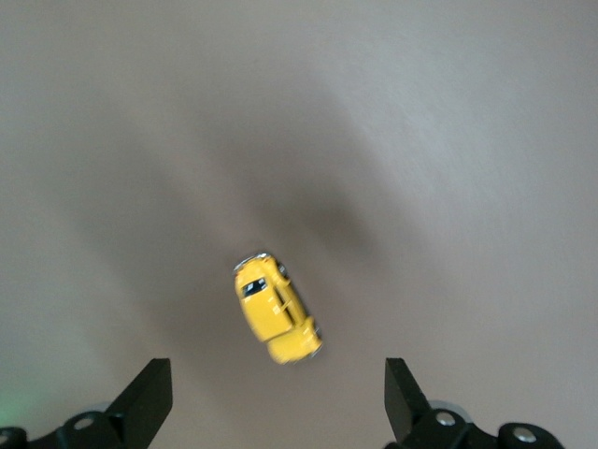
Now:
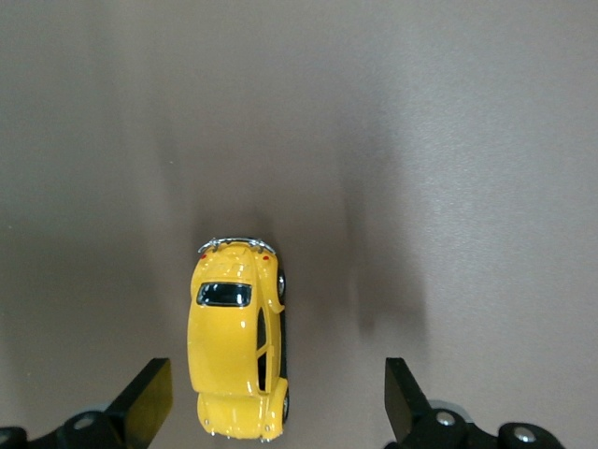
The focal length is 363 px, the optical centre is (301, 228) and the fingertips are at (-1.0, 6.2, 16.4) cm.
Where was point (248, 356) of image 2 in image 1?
[278, 312]
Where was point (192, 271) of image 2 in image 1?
[234, 286]
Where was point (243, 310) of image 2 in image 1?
[265, 290]
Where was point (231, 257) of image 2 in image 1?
[249, 268]
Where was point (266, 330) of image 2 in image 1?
[283, 295]
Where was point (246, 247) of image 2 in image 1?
[255, 260]
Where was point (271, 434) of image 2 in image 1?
[314, 349]
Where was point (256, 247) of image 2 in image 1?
[259, 258]
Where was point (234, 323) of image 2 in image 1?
[264, 299]
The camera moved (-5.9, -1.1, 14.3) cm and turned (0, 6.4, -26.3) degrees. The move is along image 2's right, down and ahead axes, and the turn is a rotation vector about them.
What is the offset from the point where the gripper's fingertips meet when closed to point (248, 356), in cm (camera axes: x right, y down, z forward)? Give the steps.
Match in image 1: (278, 312)
Lens distortion: small
Without the rotation = (278, 312) rotated by (0, -6.4, 26.3) degrees = (202, 285)
Parallax in y = 285 − 356 = -71 px
Pixels from centre = 285 − 228 = 57 px
Depth = (focal length × move down − pixels from centre × move ahead) ÷ parallax = (363 × (-1.1) − 57 × 14.3) ÷ (-71) = (-399.3 − 815.1) ÷ (-71) = -1214.4 ÷ (-71) = 17.1 cm
Right of the camera = (x − centre x) × depth ÷ focal length = (248 − 301) × 17.1 ÷ 363 = -2.5 cm
Down from the camera = (y − centre y) × depth ÷ focal length = (356 − 228) × 17.1 ÷ 363 = 6.0 cm
Offset = (right, down, depth) − fingertips = (-2.5, 6.0, 17.1) − (-1.0, 6.2, 16.4) = (-1.5, -0.2, 0.7) cm
Between the fingers? maybe
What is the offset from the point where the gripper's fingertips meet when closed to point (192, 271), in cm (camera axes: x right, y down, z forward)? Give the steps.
Match in image 1: (234, 286)
Lens distortion: small
Without the rotation = (234, 286) rotated by (0, -6.4, 26.3) degrees = (173, 242)
Parallax in y = 242 − 271 = -29 px
Pixels from centre = 242 − 228 = 14 px
Depth = (focal length × move down − pixels from centre × move ahead) ÷ parallax = (363 × (-1.1) − 14 × 14.3) ÷ (-29) = (-399.3 − 200.2) ÷ (-29) = -599.5 ÷ (-29) = 20.7 cm
Right of the camera = (x − centre x) × depth ÷ focal length = (192 − 301) × 20.7 ÷ 363 = -6.2 cm
Down from the camera = (y − centre y) × depth ÷ focal length = (271 − 228) × 20.7 ÷ 363 = 2.5 cm
Offset = (right, down, depth) − fingertips = (-6.2, 2.5, 20.7) − (-1.0, 6.2, 16.4) = (-5.2, -3.7, 4.3) cm
Between the fingers? no
